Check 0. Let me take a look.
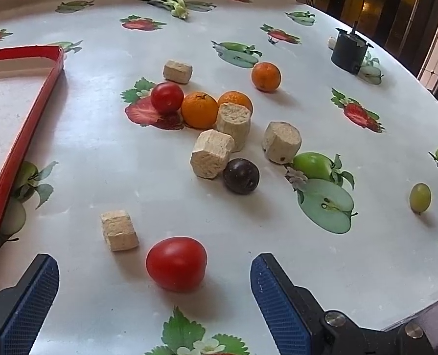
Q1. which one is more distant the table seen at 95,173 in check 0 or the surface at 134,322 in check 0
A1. The table seen at 95,173 in check 0

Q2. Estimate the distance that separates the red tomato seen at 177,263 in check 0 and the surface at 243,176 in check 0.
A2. 8.6 centimeters

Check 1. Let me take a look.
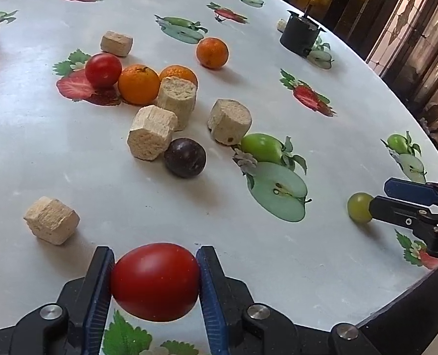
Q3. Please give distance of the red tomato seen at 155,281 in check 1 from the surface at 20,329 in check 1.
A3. 4.8 centimeters

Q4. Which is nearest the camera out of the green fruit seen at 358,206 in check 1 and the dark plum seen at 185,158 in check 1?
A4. The dark plum

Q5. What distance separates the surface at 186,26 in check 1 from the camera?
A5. 39.1 centimeters

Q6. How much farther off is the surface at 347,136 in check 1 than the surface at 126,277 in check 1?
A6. 24.7 centimeters

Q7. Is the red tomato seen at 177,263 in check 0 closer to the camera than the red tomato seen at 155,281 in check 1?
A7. No

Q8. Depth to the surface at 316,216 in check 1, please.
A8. 23.3 centimeters

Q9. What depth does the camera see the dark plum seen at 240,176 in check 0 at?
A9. 21.6 centimeters

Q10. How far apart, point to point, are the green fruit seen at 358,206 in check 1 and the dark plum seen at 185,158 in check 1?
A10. 15.6 centimeters

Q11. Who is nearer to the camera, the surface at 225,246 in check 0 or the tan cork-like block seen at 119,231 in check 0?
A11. The tan cork-like block seen at 119,231 in check 0

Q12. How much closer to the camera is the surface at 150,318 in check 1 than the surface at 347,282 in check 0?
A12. 9.6 centimeters

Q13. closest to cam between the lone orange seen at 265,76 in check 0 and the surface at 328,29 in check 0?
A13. The lone orange seen at 265,76 in check 0

